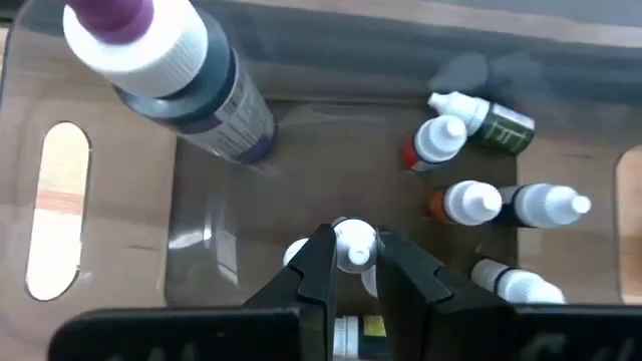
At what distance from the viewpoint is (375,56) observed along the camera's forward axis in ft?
0.52

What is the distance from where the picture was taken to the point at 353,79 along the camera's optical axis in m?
0.17

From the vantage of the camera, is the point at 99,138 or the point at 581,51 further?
the point at 99,138

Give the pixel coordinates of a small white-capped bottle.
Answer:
(353, 244)

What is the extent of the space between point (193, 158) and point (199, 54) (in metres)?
0.10

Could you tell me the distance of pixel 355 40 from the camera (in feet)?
0.51

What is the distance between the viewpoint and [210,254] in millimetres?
165

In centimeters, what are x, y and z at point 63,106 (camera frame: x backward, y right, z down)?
(-17.3, -14.2, -4.1)

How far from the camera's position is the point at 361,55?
15.8cm

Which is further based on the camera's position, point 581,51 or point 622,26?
point 622,26

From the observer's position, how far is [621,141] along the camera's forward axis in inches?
6.48

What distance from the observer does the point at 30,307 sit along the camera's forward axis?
164 mm

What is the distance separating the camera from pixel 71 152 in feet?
0.56

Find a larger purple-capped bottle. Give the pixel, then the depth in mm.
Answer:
(172, 74), 79 mm

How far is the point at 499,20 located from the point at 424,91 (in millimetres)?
58

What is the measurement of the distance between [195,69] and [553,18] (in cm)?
18.8

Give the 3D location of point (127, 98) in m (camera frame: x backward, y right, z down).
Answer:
(-0.090, -0.056, -0.023)

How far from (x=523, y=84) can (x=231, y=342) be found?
0.17 metres
